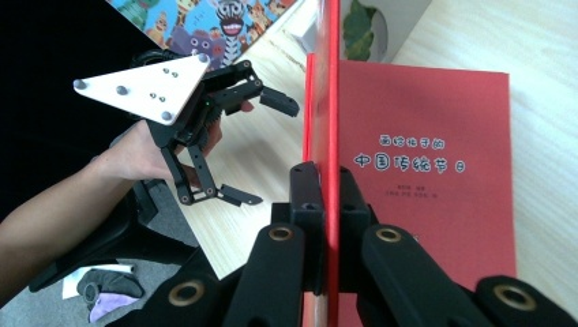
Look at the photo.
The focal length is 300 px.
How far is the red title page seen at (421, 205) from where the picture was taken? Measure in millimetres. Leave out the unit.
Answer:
233
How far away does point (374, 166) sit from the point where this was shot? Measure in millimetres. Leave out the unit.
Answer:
238
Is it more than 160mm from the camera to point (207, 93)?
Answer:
Yes
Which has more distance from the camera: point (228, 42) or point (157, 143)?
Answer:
point (228, 42)
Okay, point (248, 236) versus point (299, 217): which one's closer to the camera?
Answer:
point (299, 217)
